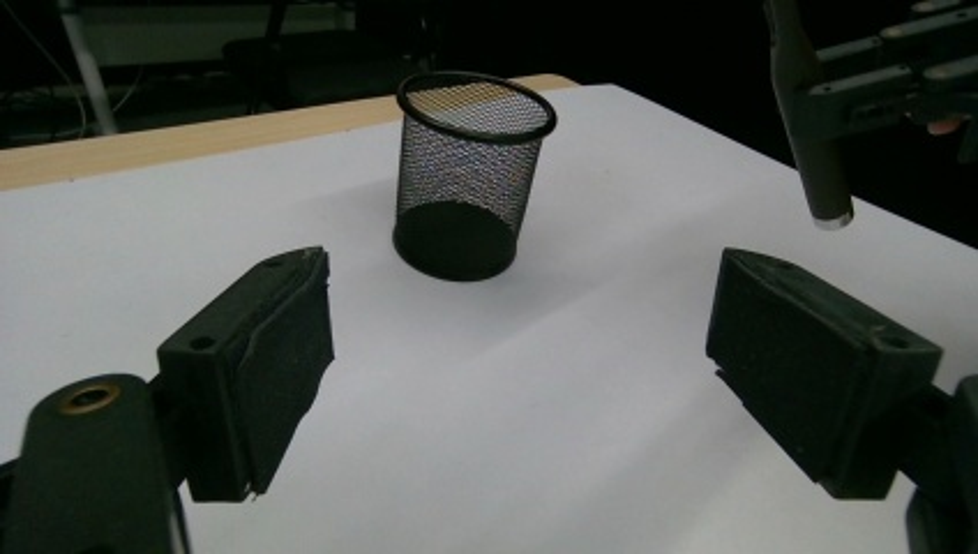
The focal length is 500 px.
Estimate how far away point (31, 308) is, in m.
0.24
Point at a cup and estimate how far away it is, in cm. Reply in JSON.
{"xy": [446, 238], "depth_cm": 29.3}
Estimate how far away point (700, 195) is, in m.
0.46
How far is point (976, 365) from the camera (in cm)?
33.5
